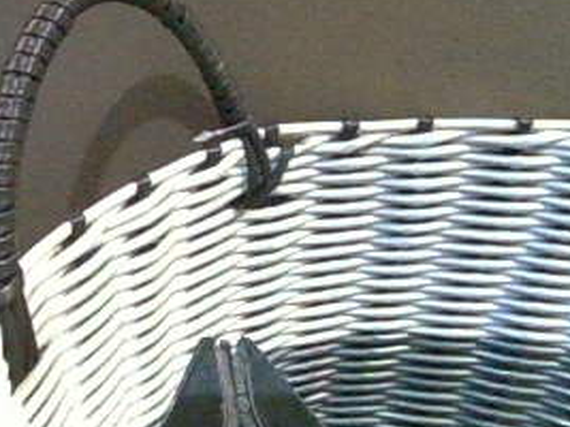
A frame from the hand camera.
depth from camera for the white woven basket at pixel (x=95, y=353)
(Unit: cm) 29.7
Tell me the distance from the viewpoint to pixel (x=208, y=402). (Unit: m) 0.085
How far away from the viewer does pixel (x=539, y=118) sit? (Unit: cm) 38.6
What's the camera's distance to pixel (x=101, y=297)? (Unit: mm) 291
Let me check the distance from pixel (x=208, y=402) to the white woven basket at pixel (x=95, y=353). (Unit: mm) 222
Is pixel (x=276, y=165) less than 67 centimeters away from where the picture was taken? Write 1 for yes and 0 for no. 1
